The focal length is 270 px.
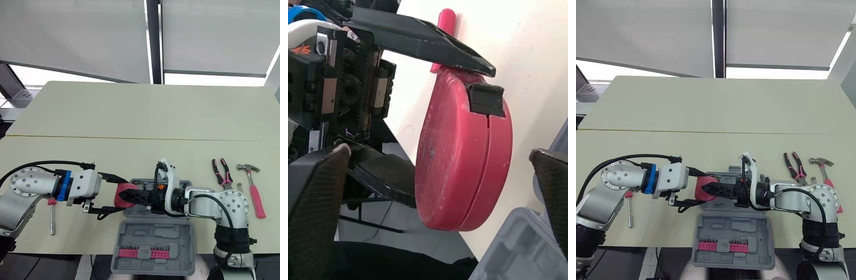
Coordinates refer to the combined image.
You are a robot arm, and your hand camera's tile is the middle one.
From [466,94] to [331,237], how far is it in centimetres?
5.9

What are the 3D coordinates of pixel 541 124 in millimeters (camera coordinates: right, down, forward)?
(91, -13, 220)

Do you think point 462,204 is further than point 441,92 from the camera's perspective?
No

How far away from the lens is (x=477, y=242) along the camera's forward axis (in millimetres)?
249

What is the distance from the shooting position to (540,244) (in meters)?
0.187

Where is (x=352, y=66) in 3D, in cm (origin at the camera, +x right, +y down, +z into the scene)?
(-4.0, -3.9, 14.1)

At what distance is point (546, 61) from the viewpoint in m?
0.233

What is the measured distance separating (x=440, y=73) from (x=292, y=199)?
0.078 meters

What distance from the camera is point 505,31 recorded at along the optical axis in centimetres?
28.7

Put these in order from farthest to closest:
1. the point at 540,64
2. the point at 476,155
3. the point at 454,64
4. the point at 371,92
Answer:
the point at 540,64, the point at 371,92, the point at 454,64, the point at 476,155

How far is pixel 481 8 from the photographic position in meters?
0.339

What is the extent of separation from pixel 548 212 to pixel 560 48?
18.2 centimetres

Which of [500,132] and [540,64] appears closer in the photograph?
[500,132]

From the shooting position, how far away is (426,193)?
0.319 ft

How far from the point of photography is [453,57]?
0.102 meters

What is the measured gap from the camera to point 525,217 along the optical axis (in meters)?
0.184

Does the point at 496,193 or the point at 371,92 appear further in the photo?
the point at 371,92

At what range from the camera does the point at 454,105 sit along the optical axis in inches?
3.36

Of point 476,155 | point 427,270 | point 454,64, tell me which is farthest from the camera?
point 427,270

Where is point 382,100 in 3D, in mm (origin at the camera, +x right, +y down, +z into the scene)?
(-27, -23, 158)

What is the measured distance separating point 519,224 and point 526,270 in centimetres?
3.6

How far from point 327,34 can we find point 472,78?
6.9 centimetres

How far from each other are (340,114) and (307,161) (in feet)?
0.260
